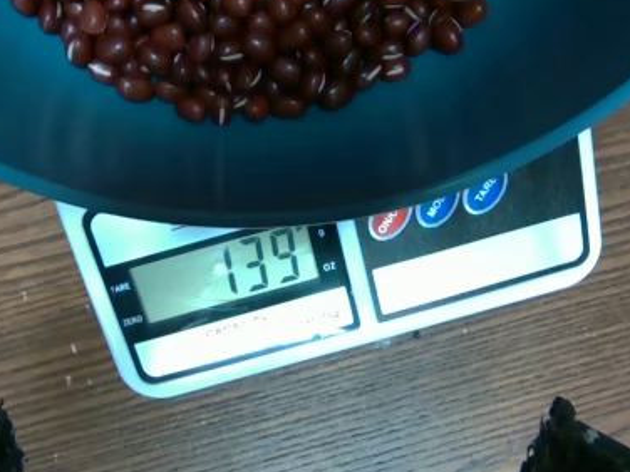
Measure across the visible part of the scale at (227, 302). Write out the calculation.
Real size ≈ 15.3 cm
Edges: (92, 303), (598, 233)
Size in the image = √((598 − 92)² + (303 − 233)²) = 511 px
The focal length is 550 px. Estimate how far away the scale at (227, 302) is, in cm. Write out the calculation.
Distance from the camera = focal length × real size ÷ size in the image = 550 × 15.3 ÷ 511 = 16.5 cm
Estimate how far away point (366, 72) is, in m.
0.124
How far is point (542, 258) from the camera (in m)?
0.165
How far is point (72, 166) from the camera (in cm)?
8.0
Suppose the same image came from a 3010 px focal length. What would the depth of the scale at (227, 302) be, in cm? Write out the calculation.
Distance from the camera = focal length × real size ÷ size in the image = 3010 × 15.3 ÷ 511 = 90.1 cm
